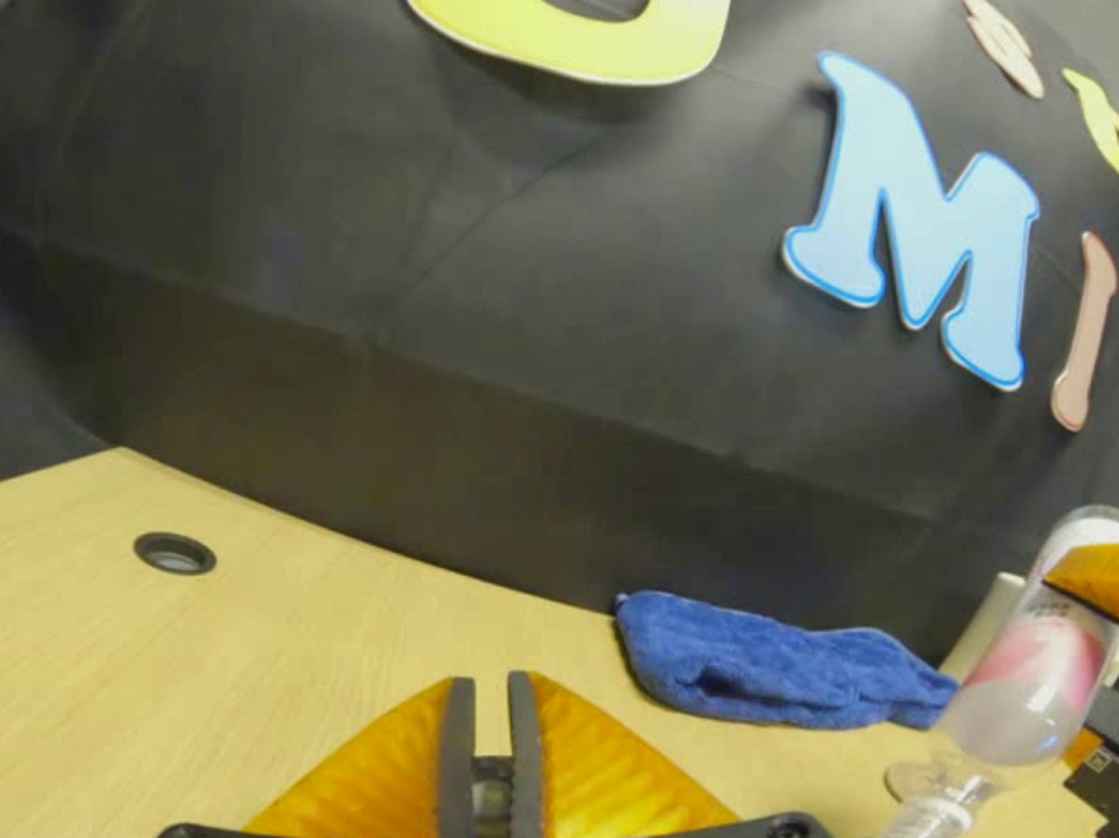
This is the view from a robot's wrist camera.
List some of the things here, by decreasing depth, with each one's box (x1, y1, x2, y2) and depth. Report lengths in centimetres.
- blue letter M: [782, 51, 1040, 392]; 45.0 cm
- blue cloth: [615, 592, 958, 729]; 37.0 cm

